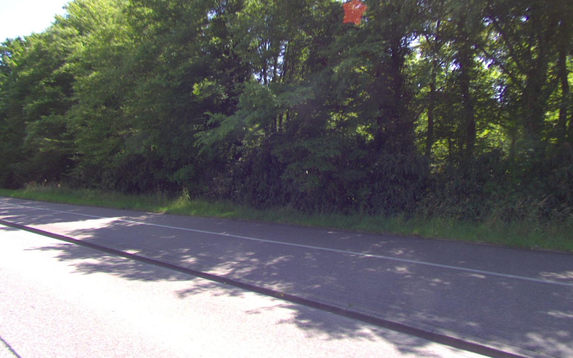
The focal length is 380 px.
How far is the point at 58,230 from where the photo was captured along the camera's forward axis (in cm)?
1120

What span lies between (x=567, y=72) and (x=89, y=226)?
1584 cm

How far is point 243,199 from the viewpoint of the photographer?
15.4 metres

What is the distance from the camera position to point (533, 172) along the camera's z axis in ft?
37.1

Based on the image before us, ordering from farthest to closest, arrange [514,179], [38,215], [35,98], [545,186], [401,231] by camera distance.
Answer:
1. [35,98]
2. [38,215]
3. [514,179]
4. [545,186]
5. [401,231]

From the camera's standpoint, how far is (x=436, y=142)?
13.9 m

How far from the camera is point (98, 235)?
403 inches

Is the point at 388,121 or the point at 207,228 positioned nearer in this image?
the point at 207,228

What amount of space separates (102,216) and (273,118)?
908 centimetres

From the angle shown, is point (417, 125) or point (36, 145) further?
point (36, 145)

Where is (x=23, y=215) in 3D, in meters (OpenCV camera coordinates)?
(-11.22, 1.54, 15.82)

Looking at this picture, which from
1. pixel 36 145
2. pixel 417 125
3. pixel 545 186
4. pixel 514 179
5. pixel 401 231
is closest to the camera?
pixel 401 231

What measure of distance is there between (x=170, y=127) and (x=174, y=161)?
4215 millimetres

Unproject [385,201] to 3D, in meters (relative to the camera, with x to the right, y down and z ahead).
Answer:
(3.11, 0.69, 12.02)

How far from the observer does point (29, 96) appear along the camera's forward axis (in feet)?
112

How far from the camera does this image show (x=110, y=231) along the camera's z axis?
10944 millimetres

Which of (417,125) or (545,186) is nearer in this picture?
(545,186)

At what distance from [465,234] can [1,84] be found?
1865 inches

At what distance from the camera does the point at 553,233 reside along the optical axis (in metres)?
7.93

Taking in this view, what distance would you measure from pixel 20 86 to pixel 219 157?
26.4m

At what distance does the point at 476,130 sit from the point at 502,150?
2.68m

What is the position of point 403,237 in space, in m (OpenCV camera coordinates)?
(2.62, 1.29, 8.65)

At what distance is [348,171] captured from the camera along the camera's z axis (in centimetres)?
1210
